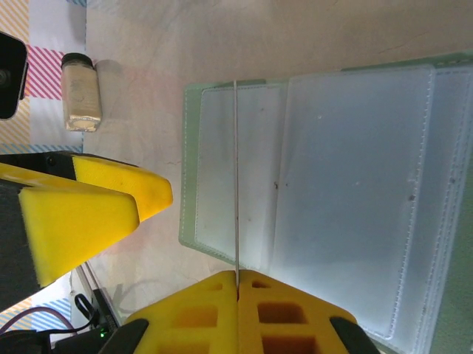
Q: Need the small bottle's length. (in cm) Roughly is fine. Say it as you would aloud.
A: eleven centimetres
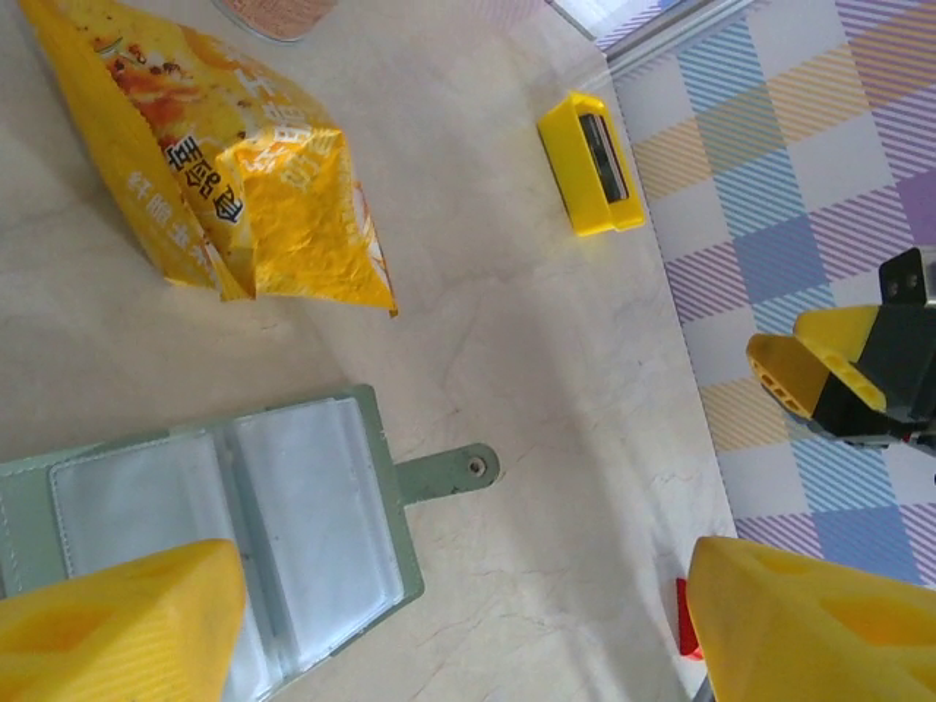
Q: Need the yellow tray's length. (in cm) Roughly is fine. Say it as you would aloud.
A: twelve centimetres
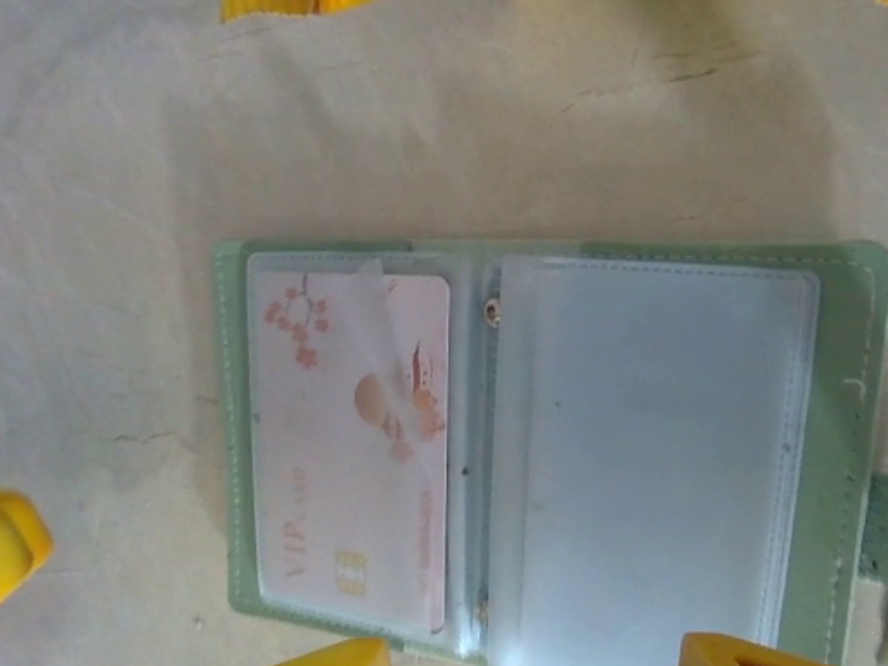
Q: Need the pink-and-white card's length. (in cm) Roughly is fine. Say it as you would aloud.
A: nine centimetres
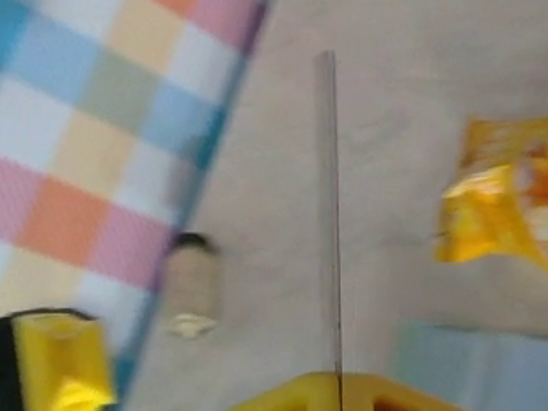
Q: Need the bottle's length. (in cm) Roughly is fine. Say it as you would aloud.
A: eleven centimetres
